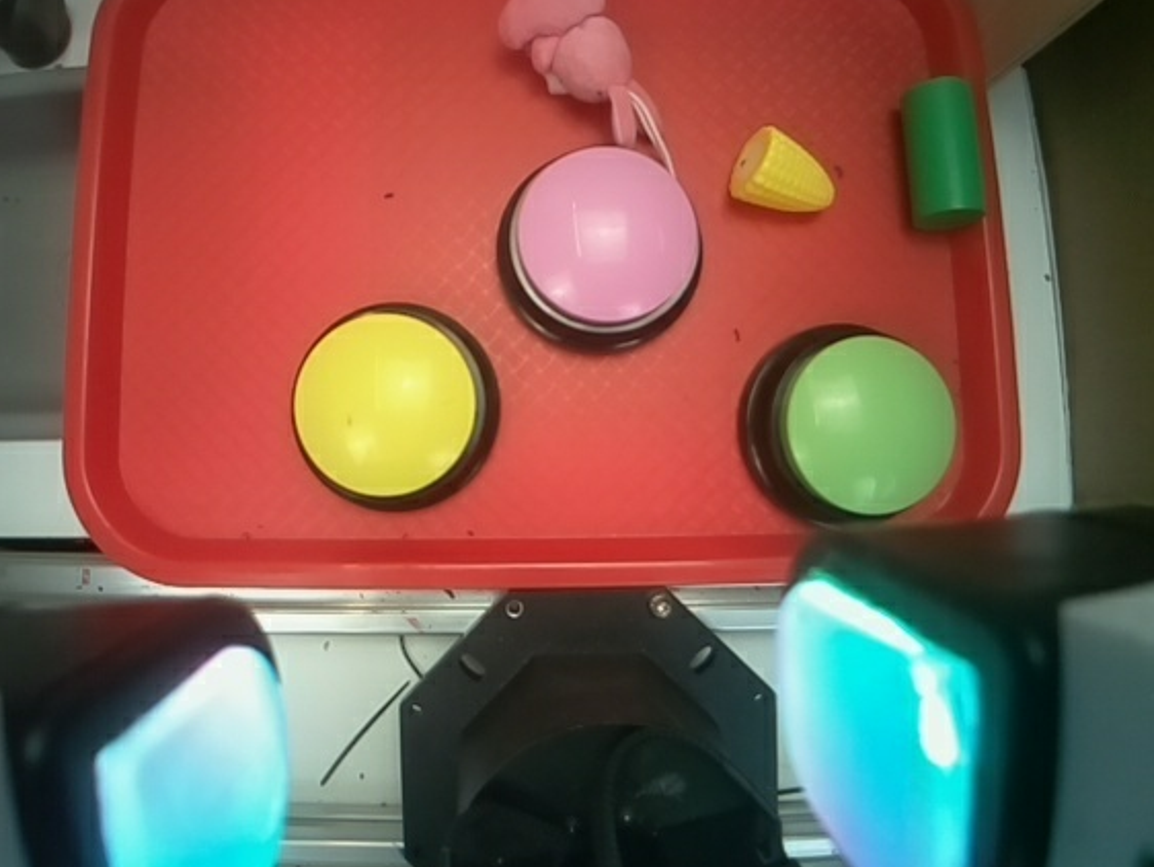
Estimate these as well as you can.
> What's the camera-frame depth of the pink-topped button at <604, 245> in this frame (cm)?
25.8
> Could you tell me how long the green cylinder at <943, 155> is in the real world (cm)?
6.5
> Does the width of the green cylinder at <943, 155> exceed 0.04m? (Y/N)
N
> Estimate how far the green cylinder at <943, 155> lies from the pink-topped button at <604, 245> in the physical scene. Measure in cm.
15.5
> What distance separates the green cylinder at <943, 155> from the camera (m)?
0.278
